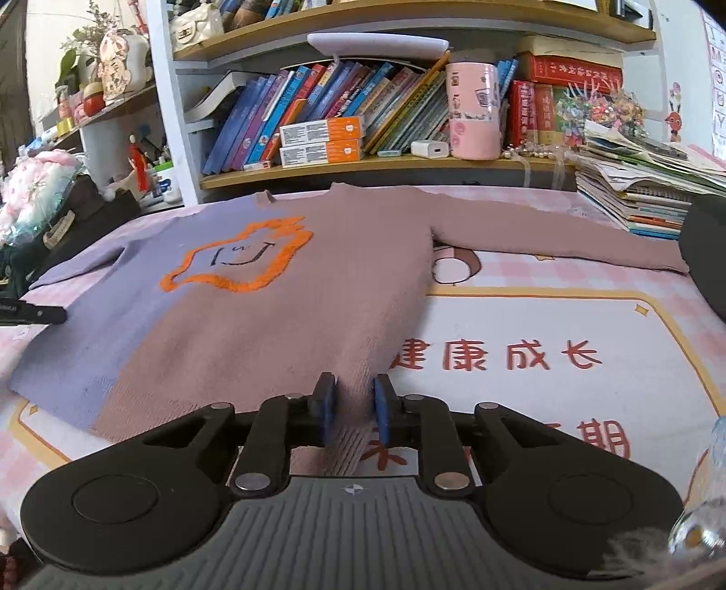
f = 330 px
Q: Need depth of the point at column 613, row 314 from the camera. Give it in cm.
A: 19.4cm
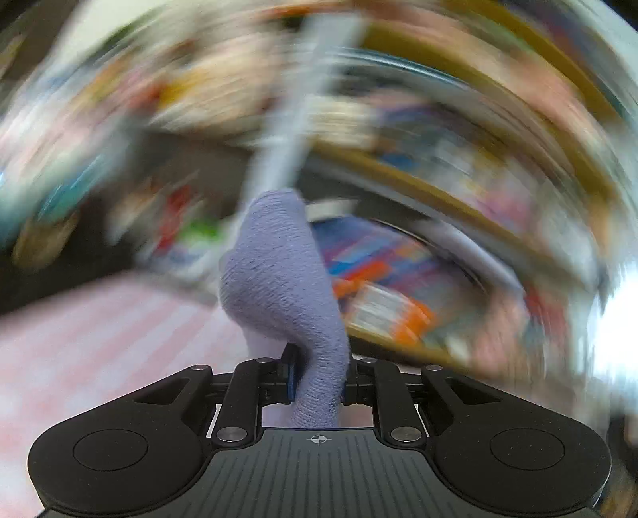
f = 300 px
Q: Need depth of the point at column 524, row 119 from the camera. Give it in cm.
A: 45.1cm
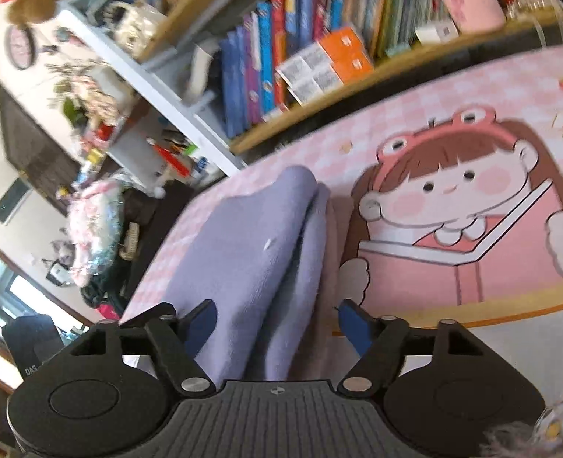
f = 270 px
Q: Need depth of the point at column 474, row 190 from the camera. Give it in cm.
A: 16.9cm
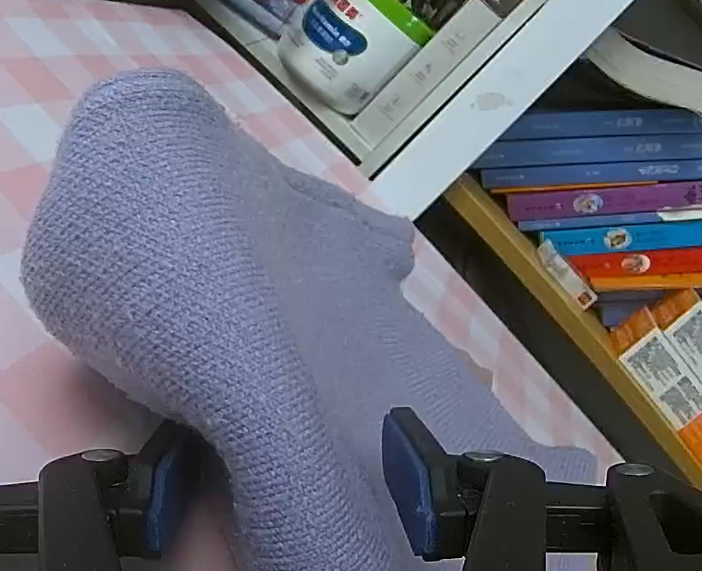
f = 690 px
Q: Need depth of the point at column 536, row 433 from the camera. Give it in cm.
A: 38.4cm
